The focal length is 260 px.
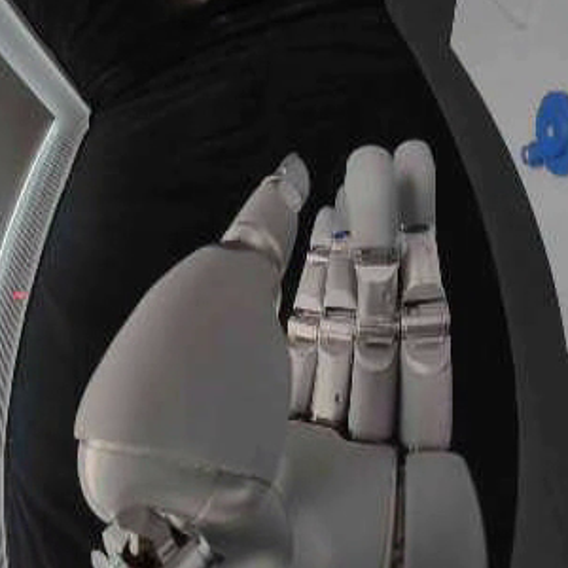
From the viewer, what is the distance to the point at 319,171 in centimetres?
68.5

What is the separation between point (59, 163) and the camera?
107.0cm

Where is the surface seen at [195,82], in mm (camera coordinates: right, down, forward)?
(-381, -718, 957)

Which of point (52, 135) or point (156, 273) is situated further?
point (52, 135)

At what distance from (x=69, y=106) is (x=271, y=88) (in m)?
1.332

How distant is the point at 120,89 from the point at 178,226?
1140 millimetres

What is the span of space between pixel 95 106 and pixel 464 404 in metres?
2.135

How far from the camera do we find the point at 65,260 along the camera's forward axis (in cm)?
92.3

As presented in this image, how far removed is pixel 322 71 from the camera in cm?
78.2

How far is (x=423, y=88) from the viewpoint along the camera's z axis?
2.185 feet

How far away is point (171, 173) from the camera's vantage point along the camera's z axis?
0.840 m

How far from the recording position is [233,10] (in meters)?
0.963

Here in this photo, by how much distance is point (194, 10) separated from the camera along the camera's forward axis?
939 mm

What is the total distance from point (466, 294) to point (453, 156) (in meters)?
0.301

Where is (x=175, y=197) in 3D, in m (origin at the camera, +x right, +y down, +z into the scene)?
(-0.370, -0.235, 0.804)

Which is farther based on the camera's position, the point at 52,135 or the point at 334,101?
the point at 52,135

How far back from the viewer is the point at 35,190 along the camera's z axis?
95.3 centimetres

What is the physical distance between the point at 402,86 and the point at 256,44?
0.639 meters

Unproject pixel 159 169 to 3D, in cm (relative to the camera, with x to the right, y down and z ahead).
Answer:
(-47.0, -35.0, 86.6)

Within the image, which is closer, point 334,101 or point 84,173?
point 334,101

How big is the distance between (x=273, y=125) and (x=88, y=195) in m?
0.943
